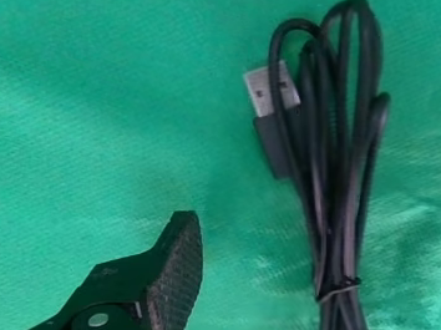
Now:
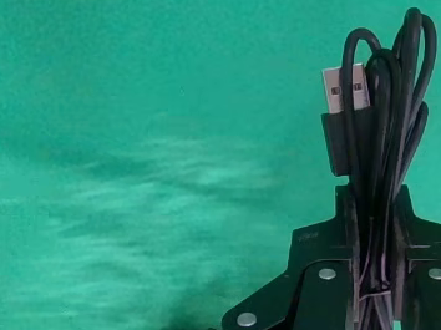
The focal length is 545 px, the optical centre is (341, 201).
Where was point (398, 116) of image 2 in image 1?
moved
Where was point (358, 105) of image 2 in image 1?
moved
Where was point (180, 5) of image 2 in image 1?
out of view
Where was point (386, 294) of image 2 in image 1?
on the gripper
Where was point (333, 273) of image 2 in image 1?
on the gripper
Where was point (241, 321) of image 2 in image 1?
on the gripper
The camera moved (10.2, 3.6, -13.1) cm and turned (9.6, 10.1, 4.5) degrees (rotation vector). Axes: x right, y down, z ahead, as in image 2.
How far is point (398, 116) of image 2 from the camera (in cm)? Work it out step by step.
In image 1: it moved, so can't triangulate
Estimated depth ≈ 13.8 cm
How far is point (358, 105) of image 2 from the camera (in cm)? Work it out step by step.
In image 1: it moved, so can't triangulate
Estimated depth ≈ 14.3 cm
